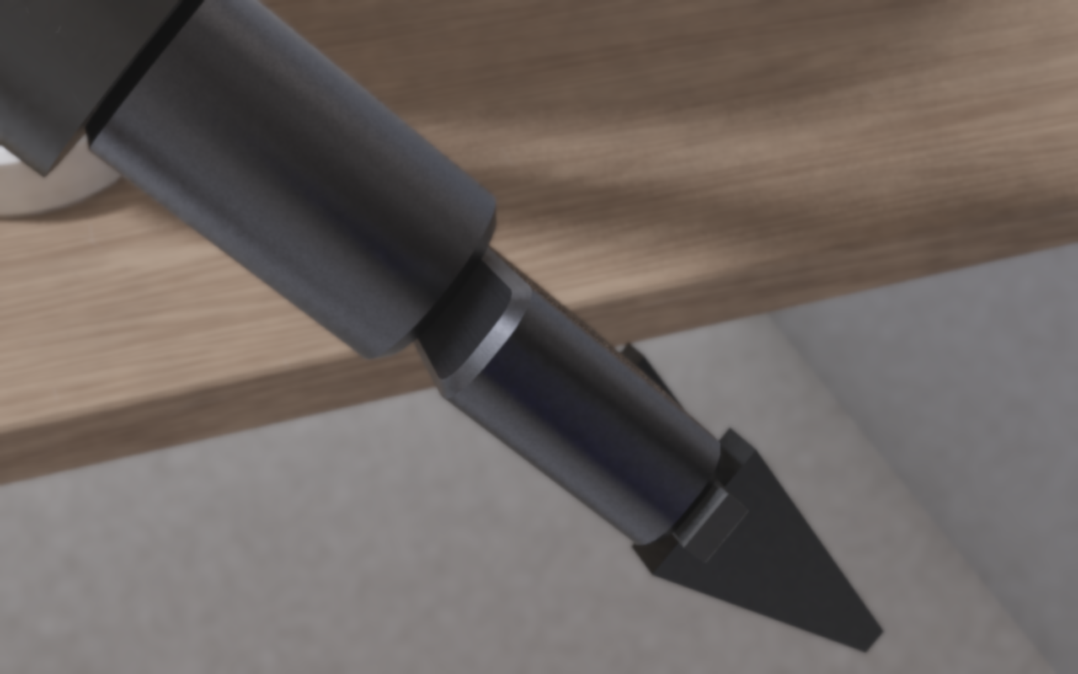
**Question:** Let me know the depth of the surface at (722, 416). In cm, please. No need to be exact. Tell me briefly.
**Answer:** Its depth is about 177 centimetres.

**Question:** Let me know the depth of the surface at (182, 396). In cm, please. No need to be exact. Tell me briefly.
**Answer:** Its depth is about 56 centimetres.

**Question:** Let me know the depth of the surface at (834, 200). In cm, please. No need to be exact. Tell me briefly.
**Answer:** Its depth is about 66 centimetres.

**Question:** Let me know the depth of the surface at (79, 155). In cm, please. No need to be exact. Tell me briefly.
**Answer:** Its depth is about 66 centimetres.

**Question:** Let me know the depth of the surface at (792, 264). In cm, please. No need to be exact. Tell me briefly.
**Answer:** Its depth is about 63 centimetres.

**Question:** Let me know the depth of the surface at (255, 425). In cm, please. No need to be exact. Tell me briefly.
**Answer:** Its depth is about 58 centimetres.

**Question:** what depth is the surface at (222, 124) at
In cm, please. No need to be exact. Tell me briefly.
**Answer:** Its depth is about 25 centimetres.

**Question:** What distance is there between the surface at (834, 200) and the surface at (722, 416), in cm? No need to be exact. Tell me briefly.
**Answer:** It's about 112 centimetres.

